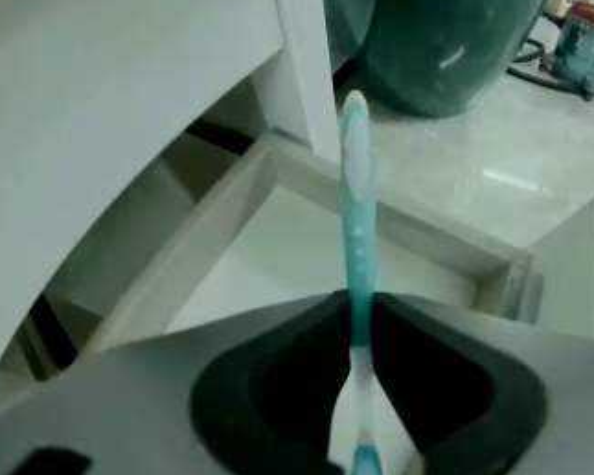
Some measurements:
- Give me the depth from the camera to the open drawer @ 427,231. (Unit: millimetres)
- 195 millimetres or so.
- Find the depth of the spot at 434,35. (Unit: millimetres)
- Looks like 495 millimetres.
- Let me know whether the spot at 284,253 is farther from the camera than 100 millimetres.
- Yep
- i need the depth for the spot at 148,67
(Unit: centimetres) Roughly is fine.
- It's about 10 centimetres away.
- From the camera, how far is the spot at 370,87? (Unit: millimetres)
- Its depth is about 947 millimetres.
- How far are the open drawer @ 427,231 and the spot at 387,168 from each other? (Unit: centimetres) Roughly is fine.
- I get 74 centimetres.
